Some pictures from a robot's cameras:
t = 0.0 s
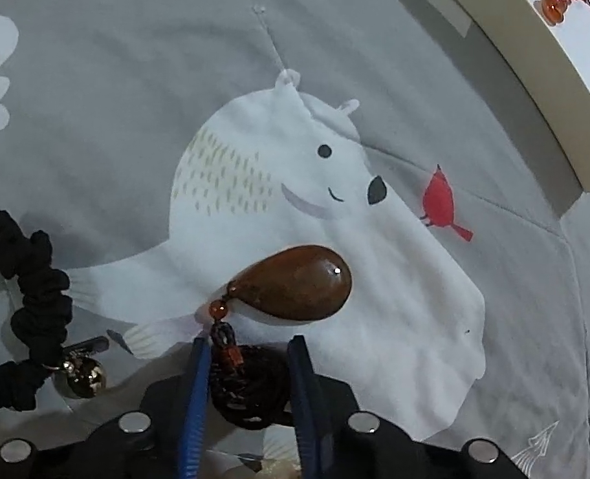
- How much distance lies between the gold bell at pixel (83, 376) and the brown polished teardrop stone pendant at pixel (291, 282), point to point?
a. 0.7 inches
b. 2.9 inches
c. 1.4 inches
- b.
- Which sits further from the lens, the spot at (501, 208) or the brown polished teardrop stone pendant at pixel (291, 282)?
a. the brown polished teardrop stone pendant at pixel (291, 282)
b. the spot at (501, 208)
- b.
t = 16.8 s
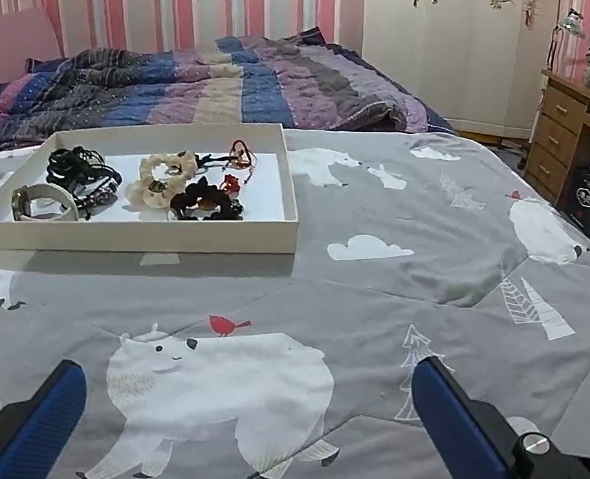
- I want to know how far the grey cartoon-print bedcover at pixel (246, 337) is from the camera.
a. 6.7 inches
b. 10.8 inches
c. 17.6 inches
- b.
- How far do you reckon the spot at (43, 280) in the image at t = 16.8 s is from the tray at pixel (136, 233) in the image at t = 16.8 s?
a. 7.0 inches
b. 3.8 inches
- b.
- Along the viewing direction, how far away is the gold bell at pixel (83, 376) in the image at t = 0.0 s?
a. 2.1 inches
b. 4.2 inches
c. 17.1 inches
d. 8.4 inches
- b.
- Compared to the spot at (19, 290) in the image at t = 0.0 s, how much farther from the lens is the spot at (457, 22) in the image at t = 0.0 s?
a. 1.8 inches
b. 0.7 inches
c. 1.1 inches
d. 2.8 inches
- a.
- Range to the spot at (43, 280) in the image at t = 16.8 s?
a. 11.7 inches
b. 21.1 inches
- a.
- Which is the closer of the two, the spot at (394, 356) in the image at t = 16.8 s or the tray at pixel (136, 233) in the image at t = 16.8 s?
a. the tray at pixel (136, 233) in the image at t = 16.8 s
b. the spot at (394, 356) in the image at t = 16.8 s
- b.
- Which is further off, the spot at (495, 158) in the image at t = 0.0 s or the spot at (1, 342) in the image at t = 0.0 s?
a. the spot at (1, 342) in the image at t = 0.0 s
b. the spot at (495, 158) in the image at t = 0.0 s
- b.
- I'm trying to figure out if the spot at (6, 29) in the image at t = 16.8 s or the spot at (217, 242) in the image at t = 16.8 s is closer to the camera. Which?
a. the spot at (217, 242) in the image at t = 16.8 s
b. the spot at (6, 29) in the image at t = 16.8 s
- a.
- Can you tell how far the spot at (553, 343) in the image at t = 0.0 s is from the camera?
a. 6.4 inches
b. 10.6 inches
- a.
